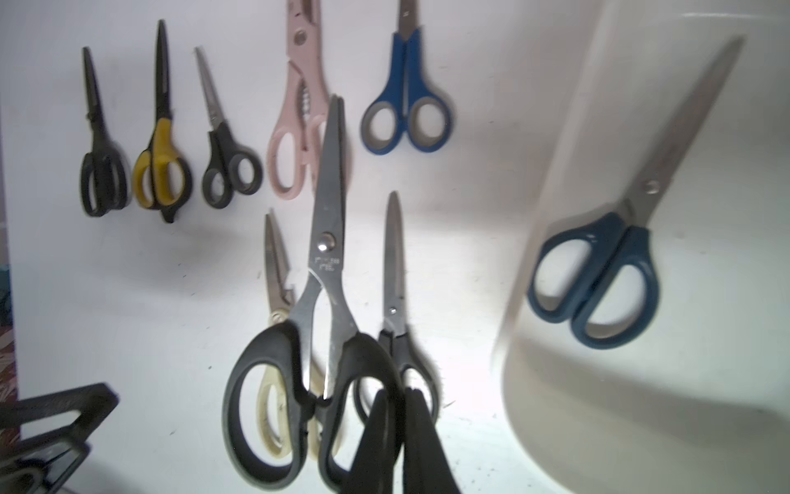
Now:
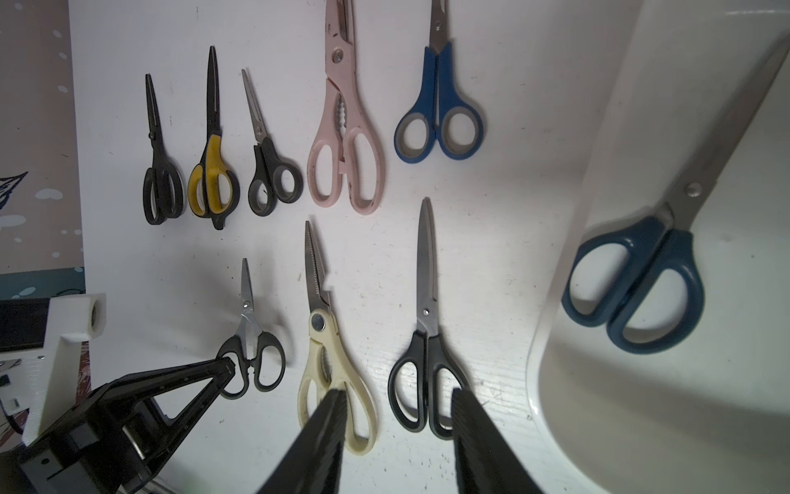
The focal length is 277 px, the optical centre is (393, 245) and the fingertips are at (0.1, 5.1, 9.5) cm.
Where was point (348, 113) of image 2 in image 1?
[312, 99]
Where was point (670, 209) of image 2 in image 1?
[630, 206]
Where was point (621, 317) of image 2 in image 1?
[583, 313]
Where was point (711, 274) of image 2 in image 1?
[668, 270]
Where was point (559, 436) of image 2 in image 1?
[522, 434]
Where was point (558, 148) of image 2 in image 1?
[524, 143]
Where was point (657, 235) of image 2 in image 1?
[618, 231]
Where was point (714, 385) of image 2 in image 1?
[667, 377]
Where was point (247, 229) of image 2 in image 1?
[201, 223]
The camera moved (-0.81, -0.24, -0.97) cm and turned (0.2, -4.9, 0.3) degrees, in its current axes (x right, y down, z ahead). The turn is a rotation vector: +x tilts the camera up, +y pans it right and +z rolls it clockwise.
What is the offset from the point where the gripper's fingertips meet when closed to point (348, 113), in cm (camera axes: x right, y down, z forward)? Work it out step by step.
Match in image 1: (312, 99)
Lens distortion: small, but non-square pixels can throw off triangulation
Depth ≈ 23.0 cm
Right of the camera ≈ -3.7 cm
Down from the camera ≈ -10.2 cm
Offset = (right, down, depth) − fingertips = (-3.7, -10.2, 23.0) − (0.1, 5.1, 9.5) = (-3.8, -15.3, 13.5) cm
Would the fingertips close on that exact spot? no
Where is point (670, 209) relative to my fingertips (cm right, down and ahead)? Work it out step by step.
Match in image 1: (630, 206)
Lens distortion: small
Without the rotation = (630, 206) rotated by (-0.2, 4.9, -0.3) degrees = (674, 202)
Shift in y = 202 − 209 = -7 px, too small to triangulate
Depth ≈ 15.4 cm
Right of the camera ≈ 15.4 cm
Down from the camera ≈ -1.8 cm
Offset = (right, down, depth) − fingertips = (15.4, -1.8, 15.4) − (0.1, 5.1, 9.5) = (15.3, -6.9, 5.9) cm
Would the fingertips close on that exact spot? no
